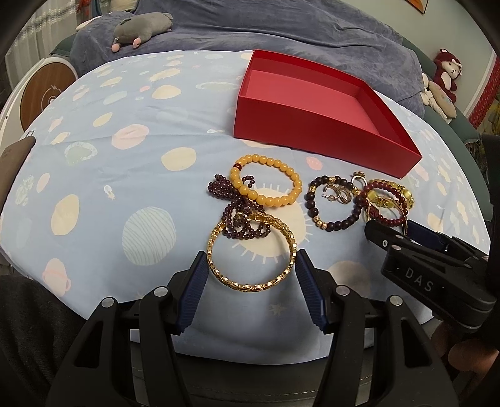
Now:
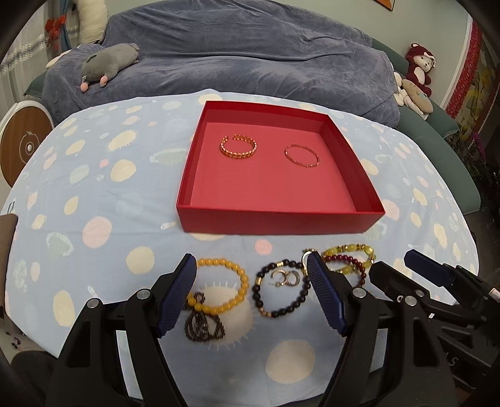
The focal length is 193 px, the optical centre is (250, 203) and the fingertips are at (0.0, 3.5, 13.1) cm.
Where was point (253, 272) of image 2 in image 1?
[305, 182]
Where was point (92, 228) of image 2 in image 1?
[124, 133]
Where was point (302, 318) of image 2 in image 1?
[357, 239]
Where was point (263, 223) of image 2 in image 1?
[316, 136]
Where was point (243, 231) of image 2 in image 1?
[294, 144]
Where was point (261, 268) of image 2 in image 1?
[314, 178]
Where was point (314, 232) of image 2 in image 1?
[360, 162]
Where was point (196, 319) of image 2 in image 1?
[236, 210]
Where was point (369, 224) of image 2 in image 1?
[406, 169]
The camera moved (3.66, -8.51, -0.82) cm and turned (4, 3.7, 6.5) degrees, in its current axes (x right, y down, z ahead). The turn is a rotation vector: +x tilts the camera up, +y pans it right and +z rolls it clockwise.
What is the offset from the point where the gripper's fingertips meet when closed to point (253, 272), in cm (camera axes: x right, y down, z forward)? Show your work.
In image 1: (305, 182)
Lens distortion: small
Corrected for the turn = (305, 182) rotated by (-4, -3.7, -6.5) degrees = (290, 190)
Shift in y = 190 - 272 = -82 px
Pixels from centre = 190 - 203 = -13 px
Depth = (focal length * move down - pixels from centre * move ahead) / shift = (193 * (-8.51) - (-13) * (-0.82)) / (-82) = (-1642.43 - 10.66) / (-82) = -1653.09 / (-82) = 20.2 cm
Right of the camera ≈ 0.3 cm
Down from the camera ≈ 7.6 cm
Offset = (right, down, depth) - fingertips = (0.3, 7.6, 20.2) - (0.0, 3.5, 13.1) = (0.3, 4.1, 7.1) cm
If I closed now, would that point be between the fingertips? no
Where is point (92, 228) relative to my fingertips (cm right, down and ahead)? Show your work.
In image 1: (124, 133)
Lens distortion: too large to triangulate
Depth by eye ≈ 18.7 cm
Right of the camera ≈ -20.8 cm
Down from the camera ≈ 3.3 cm
Offset = (right, down, depth) - fingertips = (-20.8, 3.3, 18.7) - (0.0, 3.5, 13.1) = (-20.8, -0.2, 5.6) cm
If I closed now, would that point be between the fingertips? no
